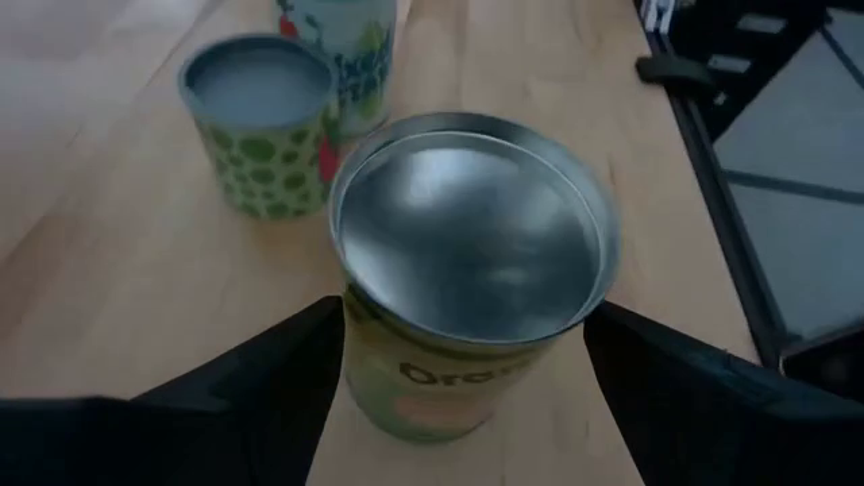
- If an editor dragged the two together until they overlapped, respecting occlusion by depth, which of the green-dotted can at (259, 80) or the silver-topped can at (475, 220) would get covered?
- the green-dotted can
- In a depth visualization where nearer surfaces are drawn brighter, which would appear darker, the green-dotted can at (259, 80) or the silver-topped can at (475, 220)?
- the green-dotted can
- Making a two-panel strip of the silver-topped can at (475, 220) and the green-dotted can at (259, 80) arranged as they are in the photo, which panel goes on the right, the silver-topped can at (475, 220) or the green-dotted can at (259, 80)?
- the silver-topped can
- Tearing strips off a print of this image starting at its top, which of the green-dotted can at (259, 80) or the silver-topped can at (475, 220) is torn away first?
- the green-dotted can
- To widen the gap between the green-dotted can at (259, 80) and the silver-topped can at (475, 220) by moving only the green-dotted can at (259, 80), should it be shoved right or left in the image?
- left
